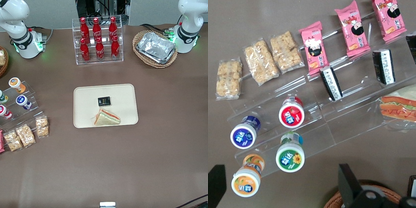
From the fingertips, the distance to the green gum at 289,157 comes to 221 mm.
